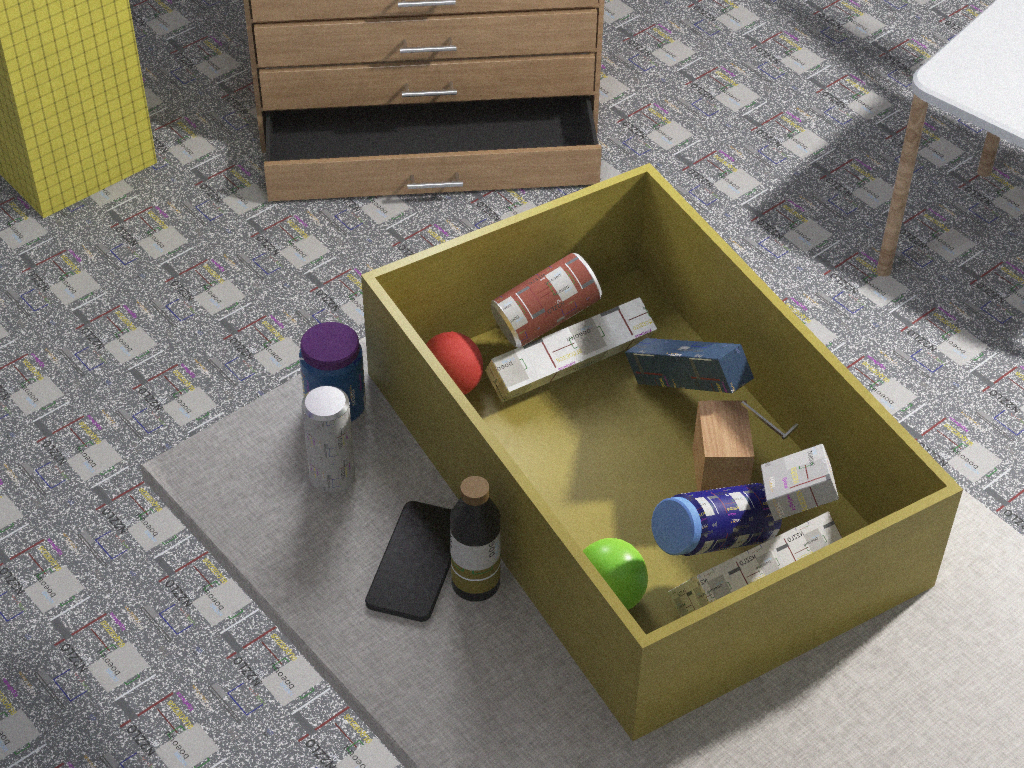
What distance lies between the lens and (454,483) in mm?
2124

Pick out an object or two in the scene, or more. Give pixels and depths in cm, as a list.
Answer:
- box [570, 349]: 223.3 cm
- block [722, 445]: 207.6 cm

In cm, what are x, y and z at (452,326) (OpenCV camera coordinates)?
(-7.3, -7.1, 227.0)

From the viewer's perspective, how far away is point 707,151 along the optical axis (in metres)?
3.775

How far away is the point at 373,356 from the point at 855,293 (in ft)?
5.008

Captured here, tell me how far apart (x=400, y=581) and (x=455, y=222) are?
1.669 meters

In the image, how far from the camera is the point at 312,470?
6.945 feet

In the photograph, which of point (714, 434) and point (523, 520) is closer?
point (523, 520)

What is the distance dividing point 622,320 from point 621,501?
9.90 inches

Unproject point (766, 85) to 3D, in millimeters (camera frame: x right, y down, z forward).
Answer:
(541, -635, 3923)

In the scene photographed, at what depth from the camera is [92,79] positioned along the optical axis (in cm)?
349.2

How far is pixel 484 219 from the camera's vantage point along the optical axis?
3.630 metres

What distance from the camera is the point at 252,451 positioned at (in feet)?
7.153

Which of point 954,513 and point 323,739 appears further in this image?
point 323,739

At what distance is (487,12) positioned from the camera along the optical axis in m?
3.554

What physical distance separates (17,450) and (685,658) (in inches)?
67.73

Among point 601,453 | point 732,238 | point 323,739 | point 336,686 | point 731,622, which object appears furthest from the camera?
point 732,238

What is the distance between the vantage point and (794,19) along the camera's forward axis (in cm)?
408.1
